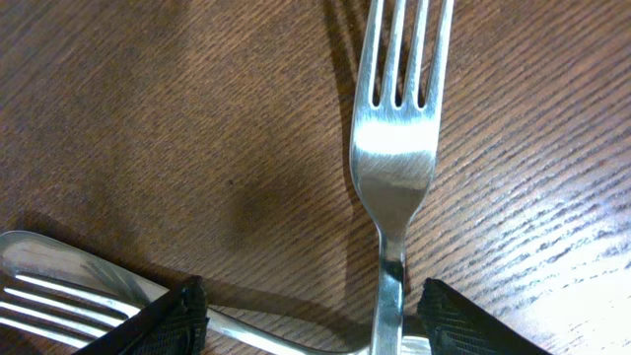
Give me the range from the camera to the surface at column 276, row 81.
(A) 21.9 centimeters
(B) 10.3 centimeters
-> (B)
Give me the range from the camera to the surface at column 141, row 274.
(A) 3.1 centimeters
(B) 1.6 centimeters
(C) 5.9 centimeters
(D) 11.4 centimeters
-> (D)
Give me the range from the camera to the surface at column 190, row 60.
(A) 15.4 centimeters
(B) 10.5 centimeters
-> (B)
Give me the range from the camera to the surface at column 194, row 25.
(A) 10.4 centimeters
(B) 5.8 centimeters
-> (A)
Give me the range from the camera to the surface at column 410, row 185.
(A) 5.5 centimeters
(B) 10.0 centimeters
-> (B)
Give me the range from the camera to the surface at column 387, row 170.
(A) 24.0 centimeters
(B) 15.4 centimeters
(C) 9.9 centimeters
(D) 6.4 centimeters
-> (C)
Given 4 centimeters, is the surface at column 498, row 124 nearer the camera than that?
(A) No
(B) Yes
-> (A)
